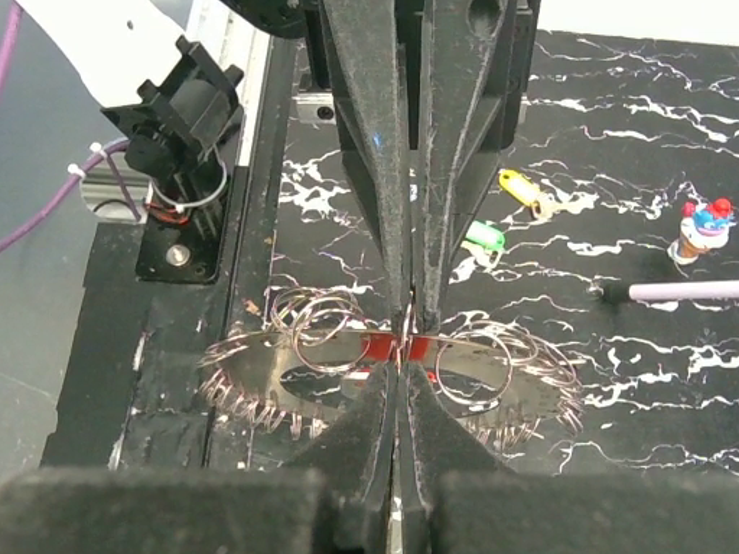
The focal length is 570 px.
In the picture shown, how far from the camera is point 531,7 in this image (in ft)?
0.551

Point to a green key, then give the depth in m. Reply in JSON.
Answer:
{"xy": [484, 237], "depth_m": 0.528}

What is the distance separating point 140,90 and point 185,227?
0.501ft

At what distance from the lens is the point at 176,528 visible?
0.102ft

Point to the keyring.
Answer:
(510, 368)

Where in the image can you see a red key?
(377,345)

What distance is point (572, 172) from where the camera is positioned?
1.864ft

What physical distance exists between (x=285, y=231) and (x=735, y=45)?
1.922ft

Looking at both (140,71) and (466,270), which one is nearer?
(140,71)

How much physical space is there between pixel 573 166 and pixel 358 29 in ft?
1.585

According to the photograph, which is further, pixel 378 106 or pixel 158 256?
pixel 158 256

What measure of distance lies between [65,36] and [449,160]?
1.120ft

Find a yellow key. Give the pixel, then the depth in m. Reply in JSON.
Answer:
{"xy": [518, 186], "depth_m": 0.554}

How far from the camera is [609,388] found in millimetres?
470

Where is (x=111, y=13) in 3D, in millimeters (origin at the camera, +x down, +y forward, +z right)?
(-167, 374, -163)

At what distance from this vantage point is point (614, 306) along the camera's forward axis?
19.86 inches

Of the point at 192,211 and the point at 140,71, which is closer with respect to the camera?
the point at 140,71

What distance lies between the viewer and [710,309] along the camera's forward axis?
50.6cm

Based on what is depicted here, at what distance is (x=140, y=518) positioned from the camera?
3.2 centimetres

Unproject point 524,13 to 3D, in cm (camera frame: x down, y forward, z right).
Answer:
(-7.5, 16.2, 4.5)

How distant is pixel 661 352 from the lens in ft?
1.594
